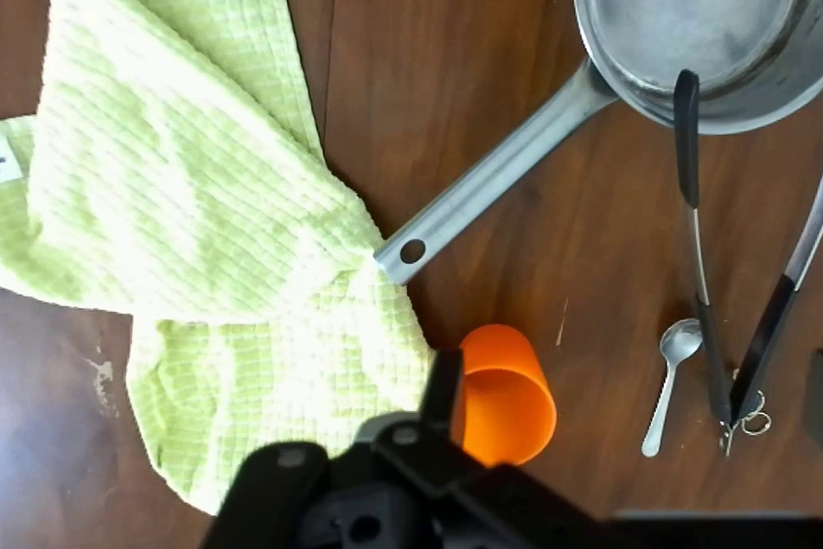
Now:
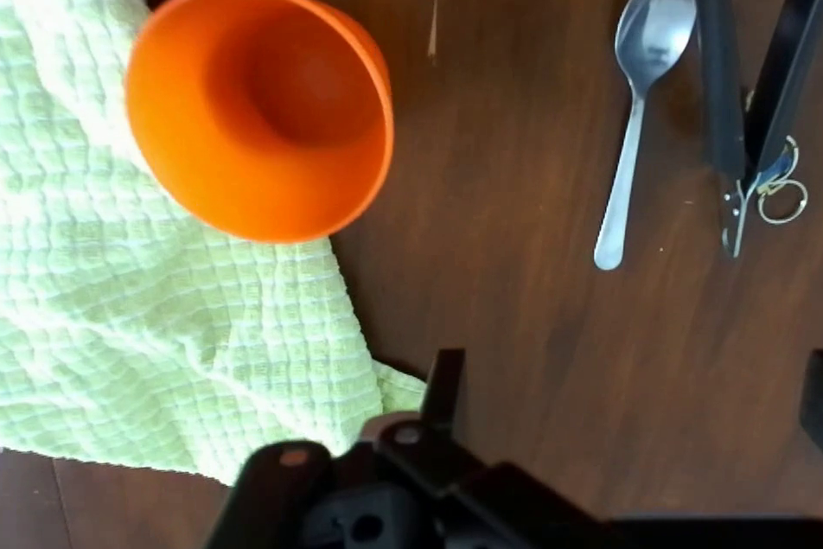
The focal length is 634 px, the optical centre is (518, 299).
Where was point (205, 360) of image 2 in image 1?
hidden
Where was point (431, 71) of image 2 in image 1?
[556, 353]
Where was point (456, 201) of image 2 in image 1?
[562, 416]
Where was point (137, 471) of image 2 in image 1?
out of view
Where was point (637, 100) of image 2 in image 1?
[671, 370]
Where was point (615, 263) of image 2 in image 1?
[654, 452]
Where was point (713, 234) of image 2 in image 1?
[714, 439]
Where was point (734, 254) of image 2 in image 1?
[727, 451]
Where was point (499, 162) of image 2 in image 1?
[589, 398]
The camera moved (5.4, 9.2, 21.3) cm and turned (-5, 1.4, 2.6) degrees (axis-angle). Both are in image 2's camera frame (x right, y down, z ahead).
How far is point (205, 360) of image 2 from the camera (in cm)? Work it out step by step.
Same point in image 1: hidden, so can't triangulate
Estimated depth ≈ 29.6 cm
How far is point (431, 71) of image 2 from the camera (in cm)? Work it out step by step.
Same point in image 1: (556, 353)
Lens distortion: small
Without the rotation = (556, 353) rotated by (5, -1.4, -2.6) degrees = (542, 296)
Shift in y = 296 − 71 = 225 px
Pixels from centre = 296 − 299 = -3 px
Depth = (focal length × move down − pixels from centre × move ahead) ÷ shift = (634 × 9.2 − (-3) × 21.3) ÷ 225 = (5832.8 − (-63.9)) ÷ 225 = 5896.7 ÷ 225 = 26.2 cm
